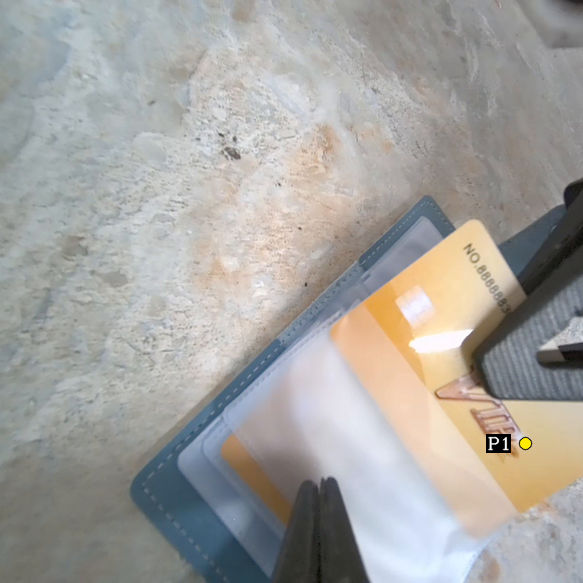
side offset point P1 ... Right: 6.4 centimetres.
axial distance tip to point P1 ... 0.9 centimetres.
